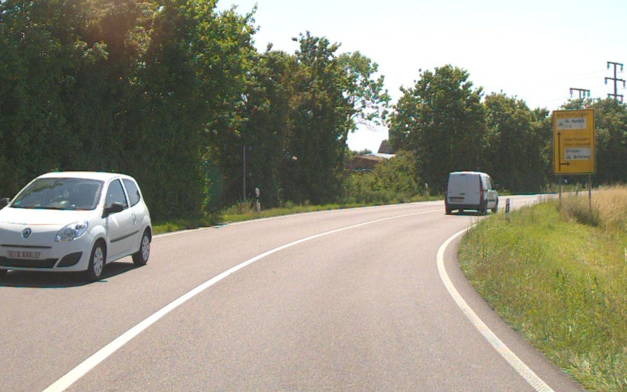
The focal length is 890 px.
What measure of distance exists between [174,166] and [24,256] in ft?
57.9

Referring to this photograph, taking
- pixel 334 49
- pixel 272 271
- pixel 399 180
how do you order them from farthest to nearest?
1. pixel 399 180
2. pixel 334 49
3. pixel 272 271

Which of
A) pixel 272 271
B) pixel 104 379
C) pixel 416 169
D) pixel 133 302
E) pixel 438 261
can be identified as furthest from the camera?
pixel 416 169

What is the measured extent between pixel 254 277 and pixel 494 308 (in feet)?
13.8

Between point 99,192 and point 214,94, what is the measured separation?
658 inches

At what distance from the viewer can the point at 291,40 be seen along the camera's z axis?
4544 cm

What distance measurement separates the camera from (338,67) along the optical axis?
48.7 meters

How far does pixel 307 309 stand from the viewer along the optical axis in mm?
10627

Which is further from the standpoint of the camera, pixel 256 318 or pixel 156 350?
pixel 256 318

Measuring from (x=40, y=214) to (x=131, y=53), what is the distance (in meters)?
12.5

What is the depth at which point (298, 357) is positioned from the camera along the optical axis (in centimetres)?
767

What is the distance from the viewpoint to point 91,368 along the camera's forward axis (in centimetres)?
696

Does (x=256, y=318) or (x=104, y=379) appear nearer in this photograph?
(x=104, y=379)

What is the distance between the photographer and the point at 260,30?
30646 millimetres

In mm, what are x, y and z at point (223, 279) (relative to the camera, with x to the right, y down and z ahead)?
(-1332, 1182, 13225)

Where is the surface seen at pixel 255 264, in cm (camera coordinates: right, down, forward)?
(-101, 114, 1561)

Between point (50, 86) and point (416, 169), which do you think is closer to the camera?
point (50, 86)

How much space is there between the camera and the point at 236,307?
34.5 feet

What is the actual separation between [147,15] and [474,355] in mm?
17293

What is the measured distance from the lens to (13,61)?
1984 cm

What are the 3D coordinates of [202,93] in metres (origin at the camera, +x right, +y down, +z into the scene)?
(-3.81, -3.37, 30.51)

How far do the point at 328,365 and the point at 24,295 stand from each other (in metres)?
5.03

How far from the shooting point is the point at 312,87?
42.7 m
